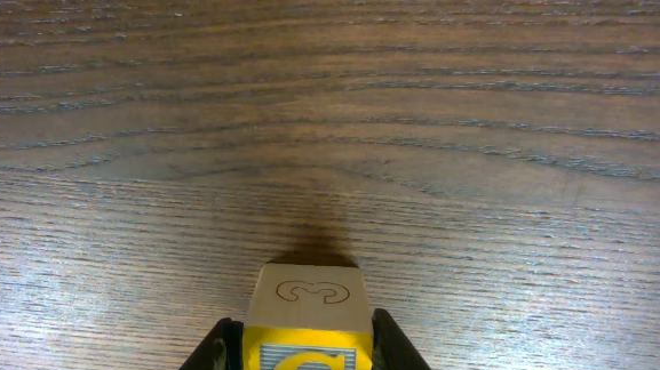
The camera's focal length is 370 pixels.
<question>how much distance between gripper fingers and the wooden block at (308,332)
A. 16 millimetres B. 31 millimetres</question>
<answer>A</answer>
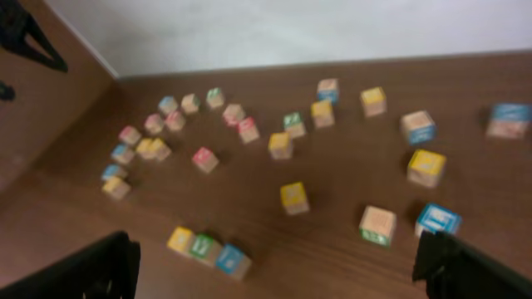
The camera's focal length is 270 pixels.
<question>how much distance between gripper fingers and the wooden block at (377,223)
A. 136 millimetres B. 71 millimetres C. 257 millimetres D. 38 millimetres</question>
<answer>C</answer>
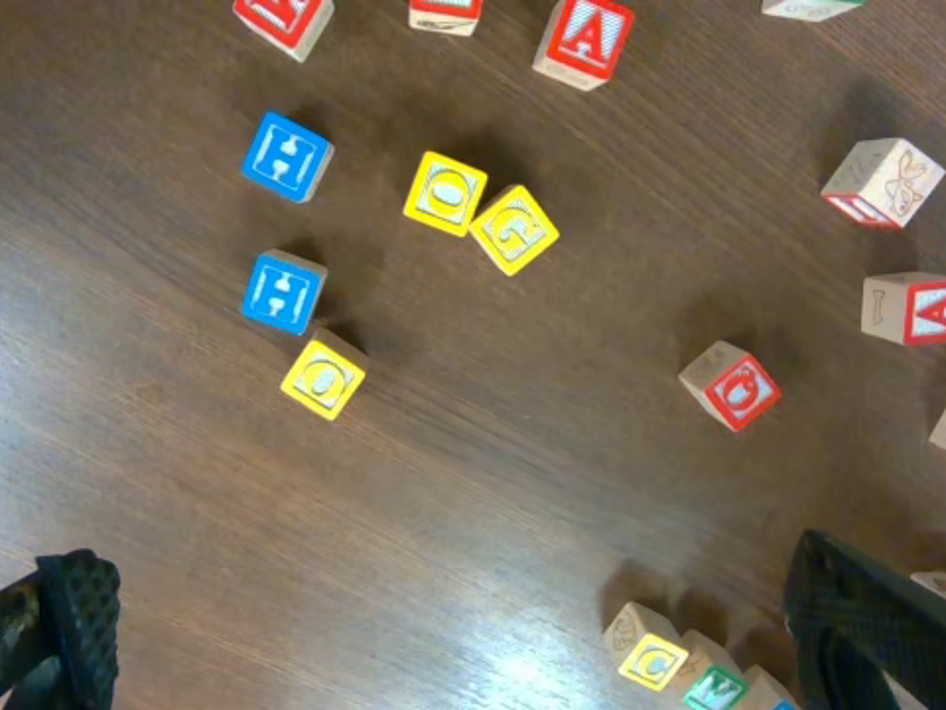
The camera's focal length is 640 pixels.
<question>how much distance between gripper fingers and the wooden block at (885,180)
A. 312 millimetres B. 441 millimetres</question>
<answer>A</answer>
